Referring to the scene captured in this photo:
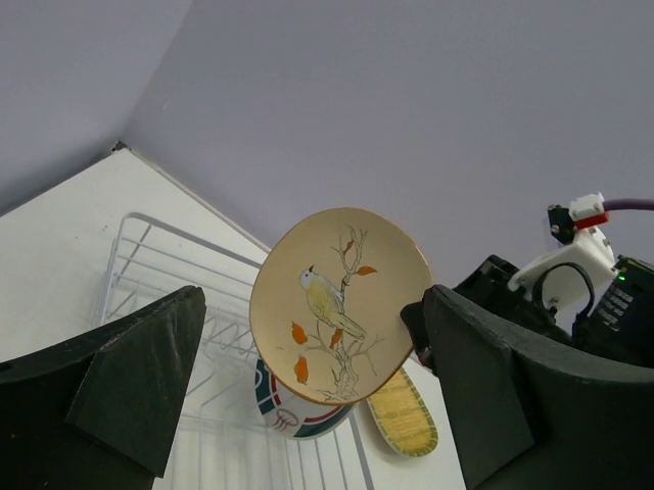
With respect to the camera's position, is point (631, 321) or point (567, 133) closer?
point (631, 321)

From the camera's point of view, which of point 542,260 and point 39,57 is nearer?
point 542,260

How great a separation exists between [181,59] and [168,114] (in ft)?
0.327

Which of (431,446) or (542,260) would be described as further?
(431,446)

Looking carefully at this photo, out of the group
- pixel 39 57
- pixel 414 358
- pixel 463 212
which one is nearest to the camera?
pixel 39 57

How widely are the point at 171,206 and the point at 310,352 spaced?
0.426 metres

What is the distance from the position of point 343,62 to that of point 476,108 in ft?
0.764

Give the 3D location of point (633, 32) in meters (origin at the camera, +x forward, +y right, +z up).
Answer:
(0.588, 0.449, 0.324)

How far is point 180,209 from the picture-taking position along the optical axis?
0.708 metres

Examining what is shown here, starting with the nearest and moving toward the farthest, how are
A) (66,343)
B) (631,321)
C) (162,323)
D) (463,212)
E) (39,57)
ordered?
(66,343) → (162,323) → (631,321) → (39,57) → (463,212)

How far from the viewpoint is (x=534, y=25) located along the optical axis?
0.593 meters

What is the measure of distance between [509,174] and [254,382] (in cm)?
55.8

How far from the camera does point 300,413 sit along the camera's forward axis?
1.590 ft

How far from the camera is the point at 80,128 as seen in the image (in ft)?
1.869

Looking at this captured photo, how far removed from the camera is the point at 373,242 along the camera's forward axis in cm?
41.8

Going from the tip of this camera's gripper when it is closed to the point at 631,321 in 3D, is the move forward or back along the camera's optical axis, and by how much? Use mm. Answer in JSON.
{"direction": "forward", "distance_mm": 57}

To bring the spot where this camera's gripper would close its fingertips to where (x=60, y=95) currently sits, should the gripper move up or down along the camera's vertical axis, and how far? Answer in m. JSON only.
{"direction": "up", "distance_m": 0.200}

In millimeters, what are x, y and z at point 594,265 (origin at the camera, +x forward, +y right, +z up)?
(262, 175, -10)

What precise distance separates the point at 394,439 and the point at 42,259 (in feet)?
1.899

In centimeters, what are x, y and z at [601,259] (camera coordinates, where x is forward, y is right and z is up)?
(26.2, 17.9, -0.6)

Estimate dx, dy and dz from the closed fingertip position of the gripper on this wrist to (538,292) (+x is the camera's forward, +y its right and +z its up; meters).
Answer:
(0.128, 0.151, -0.013)

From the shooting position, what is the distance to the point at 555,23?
1.936 feet

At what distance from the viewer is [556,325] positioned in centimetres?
28.1

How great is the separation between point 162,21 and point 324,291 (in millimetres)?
469

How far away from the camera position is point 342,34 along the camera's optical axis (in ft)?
2.044

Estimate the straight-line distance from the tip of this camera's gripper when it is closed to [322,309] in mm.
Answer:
279

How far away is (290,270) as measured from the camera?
0.446m
